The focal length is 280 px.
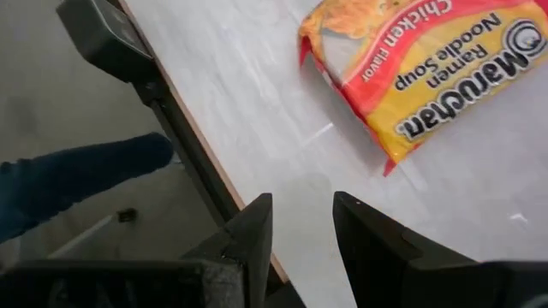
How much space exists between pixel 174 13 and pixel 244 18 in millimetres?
58

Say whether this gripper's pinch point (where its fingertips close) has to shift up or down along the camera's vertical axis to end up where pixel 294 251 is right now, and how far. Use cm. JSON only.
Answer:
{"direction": "down", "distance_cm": 4.4}

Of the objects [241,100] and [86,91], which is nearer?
[241,100]

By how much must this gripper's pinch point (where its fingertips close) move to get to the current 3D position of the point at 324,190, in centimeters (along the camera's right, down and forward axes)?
(2.2, 0.5, 7.5)

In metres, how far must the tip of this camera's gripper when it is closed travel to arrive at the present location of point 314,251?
0.084

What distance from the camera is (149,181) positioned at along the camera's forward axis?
1072 mm

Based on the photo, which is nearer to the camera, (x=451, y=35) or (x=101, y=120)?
(x=451, y=35)

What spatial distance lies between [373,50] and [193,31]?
0.449 feet

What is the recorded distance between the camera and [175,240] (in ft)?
3.367

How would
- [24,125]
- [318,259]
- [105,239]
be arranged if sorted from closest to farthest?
[318,259] < [105,239] < [24,125]

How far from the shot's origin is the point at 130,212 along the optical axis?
42.02 inches

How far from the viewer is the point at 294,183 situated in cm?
18.7

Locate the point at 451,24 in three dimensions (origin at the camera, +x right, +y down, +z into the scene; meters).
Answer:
(0.102, -0.076, 0.158)

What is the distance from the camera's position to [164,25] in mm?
217

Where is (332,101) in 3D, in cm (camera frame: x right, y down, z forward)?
(4.0, -3.8, 19.3)

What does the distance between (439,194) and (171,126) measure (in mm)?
190

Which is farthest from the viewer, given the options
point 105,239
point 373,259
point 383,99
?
point 105,239

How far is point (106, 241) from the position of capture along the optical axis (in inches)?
42.07

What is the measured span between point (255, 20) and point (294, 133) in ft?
0.305

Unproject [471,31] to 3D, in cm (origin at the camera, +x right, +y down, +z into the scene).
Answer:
(11.2, -7.1, 15.6)

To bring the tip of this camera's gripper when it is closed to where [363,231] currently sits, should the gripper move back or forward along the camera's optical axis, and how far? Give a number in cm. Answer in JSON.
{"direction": "back", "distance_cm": 3.3}

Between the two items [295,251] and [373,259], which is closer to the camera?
[373,259]

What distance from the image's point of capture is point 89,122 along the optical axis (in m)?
1.146

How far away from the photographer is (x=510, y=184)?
0.172 metres

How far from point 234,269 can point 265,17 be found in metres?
0.202

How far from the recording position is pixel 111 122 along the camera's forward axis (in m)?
1.123

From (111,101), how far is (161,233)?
58.5cm
